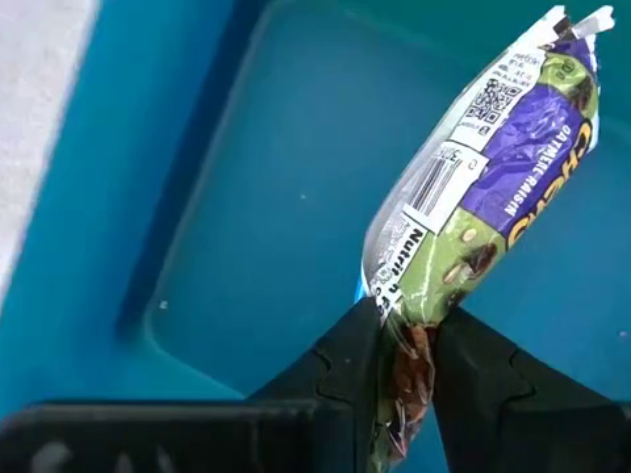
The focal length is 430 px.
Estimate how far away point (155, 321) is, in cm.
18.9
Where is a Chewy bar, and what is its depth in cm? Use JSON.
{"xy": [512, 139], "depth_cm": 8.7}
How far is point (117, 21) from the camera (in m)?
0.11
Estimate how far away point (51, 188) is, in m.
0.12
